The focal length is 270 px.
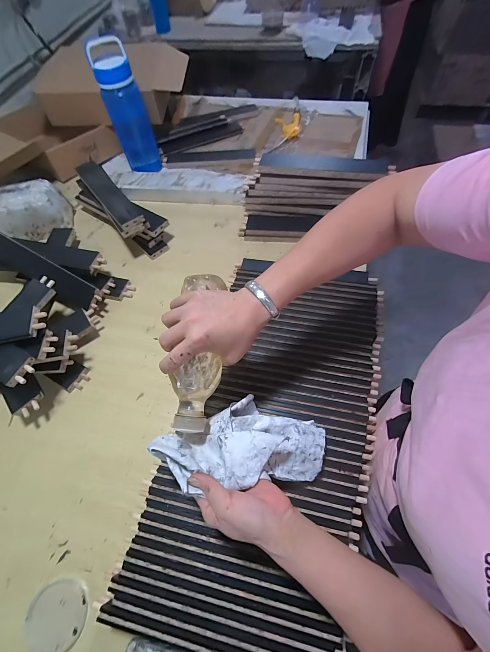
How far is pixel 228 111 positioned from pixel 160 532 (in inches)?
51.14

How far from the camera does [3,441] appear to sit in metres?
0.48

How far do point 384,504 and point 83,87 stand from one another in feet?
5.11

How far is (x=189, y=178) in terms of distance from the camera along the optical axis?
81.8 centimetres

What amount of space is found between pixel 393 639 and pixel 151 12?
2.30 m

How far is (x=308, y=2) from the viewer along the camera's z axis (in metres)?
1.53

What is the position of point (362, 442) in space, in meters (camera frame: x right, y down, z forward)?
(0.179, 0.183, 0.404)

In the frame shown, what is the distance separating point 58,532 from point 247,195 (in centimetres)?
79.6

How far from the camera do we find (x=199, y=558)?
335mm

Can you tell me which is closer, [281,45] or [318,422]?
[318,422]

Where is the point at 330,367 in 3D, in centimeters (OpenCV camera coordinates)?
(14.8, 7.8, 47.2)

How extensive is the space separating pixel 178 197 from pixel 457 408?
824 mm

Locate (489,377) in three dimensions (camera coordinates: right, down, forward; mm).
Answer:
(197, 44, 219)

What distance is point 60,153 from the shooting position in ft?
2.87

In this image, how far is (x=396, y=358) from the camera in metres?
1.45

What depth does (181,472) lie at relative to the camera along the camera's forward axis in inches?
12.00

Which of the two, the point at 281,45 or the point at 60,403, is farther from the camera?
the point at 281,45

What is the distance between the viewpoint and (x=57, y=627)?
33.4 centimetres

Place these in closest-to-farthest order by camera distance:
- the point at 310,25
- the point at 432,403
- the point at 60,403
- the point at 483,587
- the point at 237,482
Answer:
the point at 483,587 → the point at 432,403 → the point at 237,482 → the point at 60,403 → the point at 310,25

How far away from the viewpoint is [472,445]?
21.8 centimetres

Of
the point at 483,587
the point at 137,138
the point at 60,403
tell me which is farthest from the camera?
the point at 137,138

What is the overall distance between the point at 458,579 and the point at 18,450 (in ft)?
2.13

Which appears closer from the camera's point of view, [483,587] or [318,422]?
[483,587]
